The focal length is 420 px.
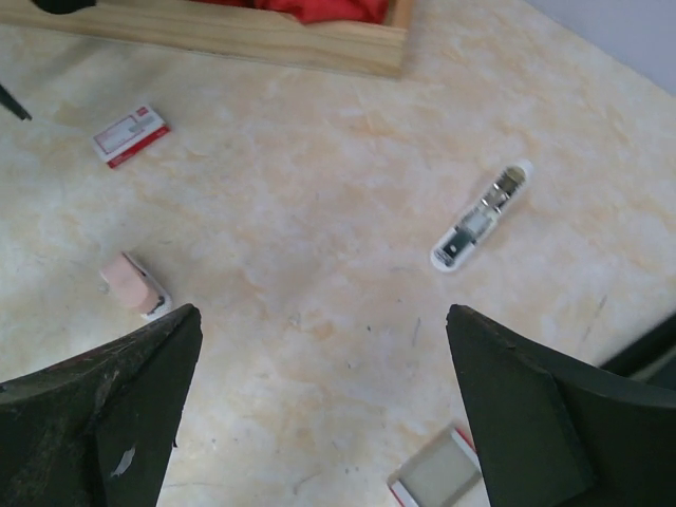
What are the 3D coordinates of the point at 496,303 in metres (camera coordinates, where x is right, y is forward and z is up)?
(0.135, 0.351, -0.040)

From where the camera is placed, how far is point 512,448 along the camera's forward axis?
0.323 ft

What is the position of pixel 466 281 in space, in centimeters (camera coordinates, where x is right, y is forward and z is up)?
(11.1, 35.8, -2.1)

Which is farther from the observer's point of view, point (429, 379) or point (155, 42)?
point (155, 42)

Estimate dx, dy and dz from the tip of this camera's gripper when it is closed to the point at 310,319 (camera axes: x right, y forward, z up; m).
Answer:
(-0.020, 0.200, -0.032)

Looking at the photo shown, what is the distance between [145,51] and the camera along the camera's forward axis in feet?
1.483

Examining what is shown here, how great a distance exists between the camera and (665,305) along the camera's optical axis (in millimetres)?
348

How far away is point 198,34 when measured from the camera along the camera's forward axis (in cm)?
42.2

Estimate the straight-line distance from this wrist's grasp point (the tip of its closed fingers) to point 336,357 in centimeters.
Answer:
19.9

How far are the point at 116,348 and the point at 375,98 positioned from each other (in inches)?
15.16

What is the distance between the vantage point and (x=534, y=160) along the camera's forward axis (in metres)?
0.397

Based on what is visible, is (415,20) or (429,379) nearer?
(429,379)

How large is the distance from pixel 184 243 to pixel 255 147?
0.382ft

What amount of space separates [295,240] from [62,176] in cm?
24.0

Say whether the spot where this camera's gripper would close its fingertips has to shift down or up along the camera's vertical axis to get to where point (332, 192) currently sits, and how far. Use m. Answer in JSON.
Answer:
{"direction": "up", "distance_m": 0.080}

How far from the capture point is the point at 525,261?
0.363m

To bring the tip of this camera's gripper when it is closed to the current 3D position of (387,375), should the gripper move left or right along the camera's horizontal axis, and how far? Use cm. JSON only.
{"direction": "right", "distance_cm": 4.3}

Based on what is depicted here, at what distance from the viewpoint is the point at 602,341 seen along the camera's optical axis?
1.110 feet

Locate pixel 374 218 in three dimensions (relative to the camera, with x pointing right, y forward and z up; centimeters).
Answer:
(3.3, 37.9, 3.5)

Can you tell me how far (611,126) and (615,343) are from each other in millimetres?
219

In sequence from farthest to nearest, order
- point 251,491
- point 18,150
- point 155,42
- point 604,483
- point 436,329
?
point 155,42
point 18,150
point 436,329
point 251,491
point 604,483

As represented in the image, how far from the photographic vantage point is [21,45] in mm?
457

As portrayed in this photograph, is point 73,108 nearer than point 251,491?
No

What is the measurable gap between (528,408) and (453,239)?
0.909 ft

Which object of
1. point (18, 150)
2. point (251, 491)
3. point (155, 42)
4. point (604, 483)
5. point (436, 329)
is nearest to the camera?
point (604, 483)

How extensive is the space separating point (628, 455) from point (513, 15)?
0.525 m

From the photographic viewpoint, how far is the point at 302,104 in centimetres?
42.4
